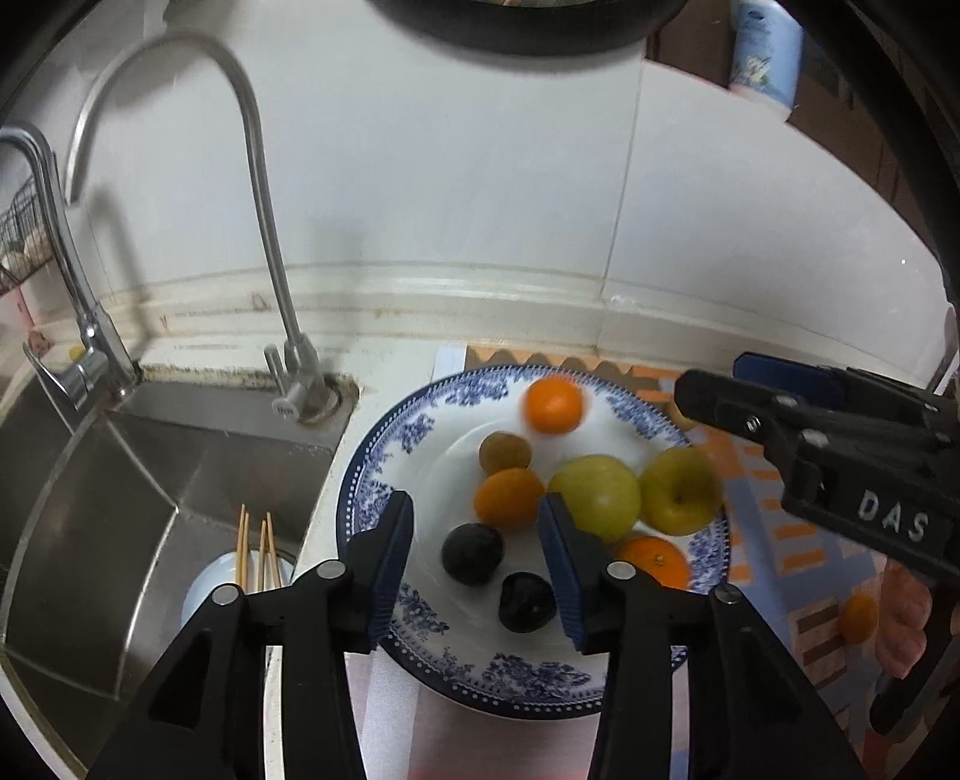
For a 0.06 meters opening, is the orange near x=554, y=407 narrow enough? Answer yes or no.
Yes.

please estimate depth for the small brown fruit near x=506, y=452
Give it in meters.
Close to 0.191 meters.

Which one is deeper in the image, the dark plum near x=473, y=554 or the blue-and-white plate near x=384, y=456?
Probably the blue-and-white plate.

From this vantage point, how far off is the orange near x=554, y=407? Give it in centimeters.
Estimated at 21.4 centimeters.

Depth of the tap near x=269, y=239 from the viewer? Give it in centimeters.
About 16.7 centimeters.

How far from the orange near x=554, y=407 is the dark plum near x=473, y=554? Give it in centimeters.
Best guess: 10.2 centimeters.

